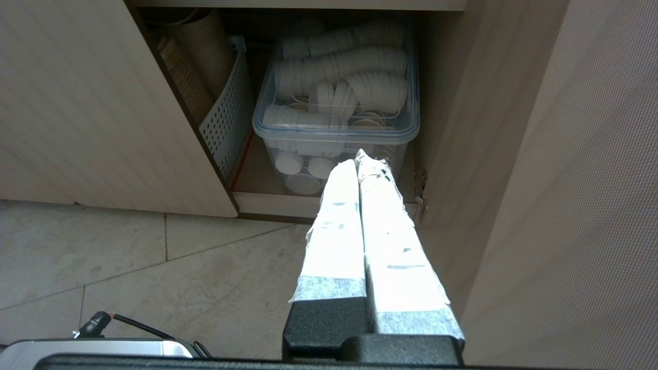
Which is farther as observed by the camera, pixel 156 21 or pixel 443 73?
pixel 156 21

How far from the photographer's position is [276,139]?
604 mm

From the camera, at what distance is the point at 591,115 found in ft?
0.680

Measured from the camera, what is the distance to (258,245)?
809mm

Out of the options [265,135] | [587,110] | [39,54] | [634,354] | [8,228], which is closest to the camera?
[634,354]

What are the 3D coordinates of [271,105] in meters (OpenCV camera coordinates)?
(-0.117, -0.163, 0.652)

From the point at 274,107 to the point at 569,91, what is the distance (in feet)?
1.660

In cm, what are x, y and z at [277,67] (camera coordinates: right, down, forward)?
(-11.5, -25.9, 70.7)

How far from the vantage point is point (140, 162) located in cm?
63.8

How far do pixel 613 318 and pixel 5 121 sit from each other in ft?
2.812

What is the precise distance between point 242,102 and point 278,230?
33.2 centimetres

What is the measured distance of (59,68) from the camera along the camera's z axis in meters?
0.459

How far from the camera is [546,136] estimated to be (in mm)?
254

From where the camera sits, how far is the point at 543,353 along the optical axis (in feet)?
0.859

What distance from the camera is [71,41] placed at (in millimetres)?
419

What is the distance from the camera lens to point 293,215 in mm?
790

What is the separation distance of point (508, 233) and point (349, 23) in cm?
68.5

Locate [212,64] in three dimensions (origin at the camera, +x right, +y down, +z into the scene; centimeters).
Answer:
(-25.8, -26.6, 71.1)

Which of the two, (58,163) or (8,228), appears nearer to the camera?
(58,163)

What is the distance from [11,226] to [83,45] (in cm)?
75.2

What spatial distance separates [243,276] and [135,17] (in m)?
0.556

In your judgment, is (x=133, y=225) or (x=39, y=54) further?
(x=133, y=225)

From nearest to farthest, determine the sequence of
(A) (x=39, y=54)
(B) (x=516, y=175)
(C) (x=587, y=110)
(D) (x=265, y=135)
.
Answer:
(C) (x=587, y=110) → (B) (x=516, y=175) → (A) (x=39, y=54) → (D) (x=265, y=135)
